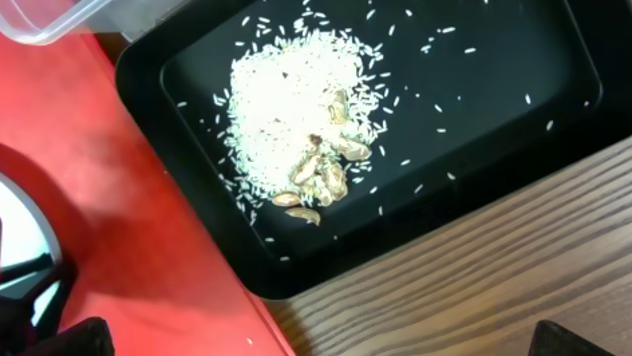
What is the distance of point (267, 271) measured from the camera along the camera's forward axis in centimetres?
31.6

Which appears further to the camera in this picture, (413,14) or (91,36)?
(91,36)

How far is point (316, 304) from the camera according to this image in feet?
1.09

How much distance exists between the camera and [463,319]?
0.32 m

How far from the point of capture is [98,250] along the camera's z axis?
341 mm

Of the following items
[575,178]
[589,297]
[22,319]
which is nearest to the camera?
[22,319]

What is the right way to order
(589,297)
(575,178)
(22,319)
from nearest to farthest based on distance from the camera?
(22,319) → (575,178) → (589,297)

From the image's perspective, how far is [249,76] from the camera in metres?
0.29

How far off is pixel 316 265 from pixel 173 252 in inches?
4.40

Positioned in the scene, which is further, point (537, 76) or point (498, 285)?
point (498, 285)

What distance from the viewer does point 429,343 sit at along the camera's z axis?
329 mm

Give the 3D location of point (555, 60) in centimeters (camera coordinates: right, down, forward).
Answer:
(14.7, -7.2, 26.5)

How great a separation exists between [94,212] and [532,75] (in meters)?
0.32

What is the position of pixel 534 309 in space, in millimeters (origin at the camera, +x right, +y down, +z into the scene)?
(159, 96, 311)

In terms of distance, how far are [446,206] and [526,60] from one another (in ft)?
0.34

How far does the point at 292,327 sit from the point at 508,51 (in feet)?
0.82

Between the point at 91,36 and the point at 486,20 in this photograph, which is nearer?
the point at 486,20

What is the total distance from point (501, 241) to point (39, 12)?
0.30 metres

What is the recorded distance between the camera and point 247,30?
0.28 meters

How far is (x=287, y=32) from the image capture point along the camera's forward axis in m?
0.28

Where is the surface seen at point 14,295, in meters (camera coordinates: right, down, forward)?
(-0.186, 0.072, 0.266)

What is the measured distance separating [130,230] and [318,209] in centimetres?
14.7

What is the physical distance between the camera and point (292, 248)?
320mm
